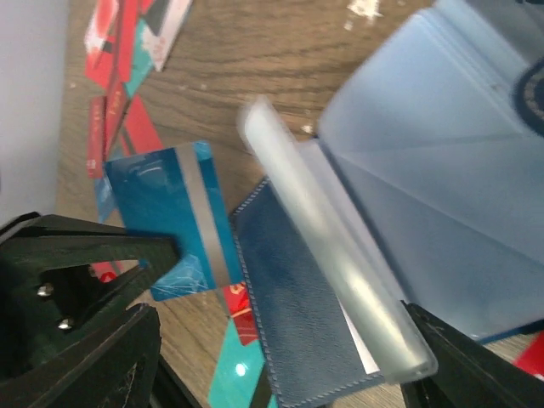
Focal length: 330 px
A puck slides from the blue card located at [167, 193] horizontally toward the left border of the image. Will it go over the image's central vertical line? No.
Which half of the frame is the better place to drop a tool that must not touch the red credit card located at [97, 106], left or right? Right.
